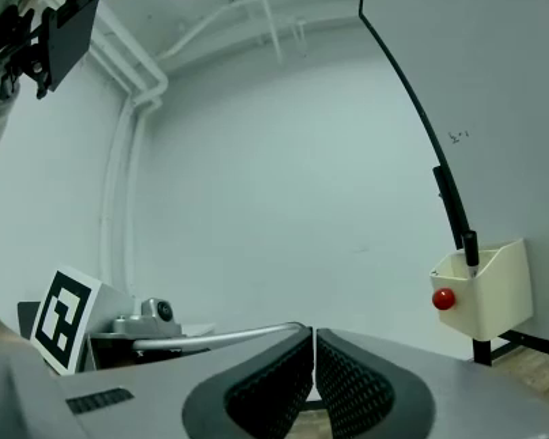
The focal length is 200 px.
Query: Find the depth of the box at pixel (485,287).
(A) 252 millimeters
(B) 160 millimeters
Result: (B)
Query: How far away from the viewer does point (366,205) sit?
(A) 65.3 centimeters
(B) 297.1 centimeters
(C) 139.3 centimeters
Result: (C)
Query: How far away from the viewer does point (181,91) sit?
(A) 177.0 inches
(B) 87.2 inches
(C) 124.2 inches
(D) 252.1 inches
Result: (B)
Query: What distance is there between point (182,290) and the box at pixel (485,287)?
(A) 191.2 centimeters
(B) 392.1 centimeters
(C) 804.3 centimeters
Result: (A)
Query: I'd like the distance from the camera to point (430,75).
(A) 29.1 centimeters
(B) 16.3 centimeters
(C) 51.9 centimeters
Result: (A)
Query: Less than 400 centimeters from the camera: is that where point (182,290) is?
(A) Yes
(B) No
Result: (A)
